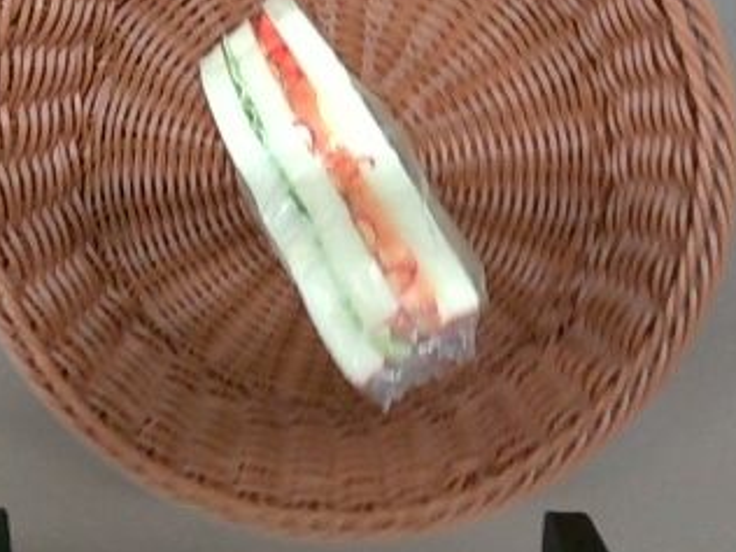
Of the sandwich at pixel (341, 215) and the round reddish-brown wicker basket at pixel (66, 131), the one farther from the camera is the round reddish-brown wicker basket.
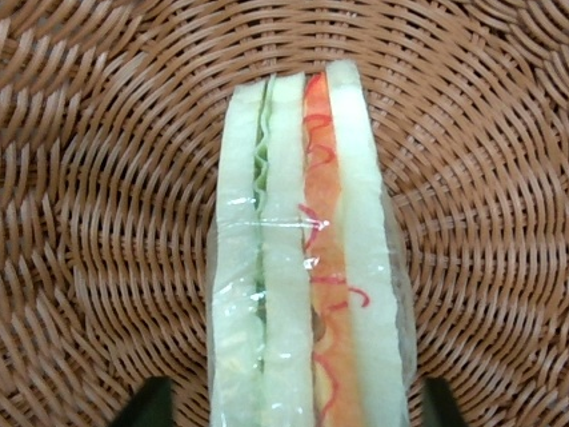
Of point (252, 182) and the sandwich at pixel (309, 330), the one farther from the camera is point (252, 182).
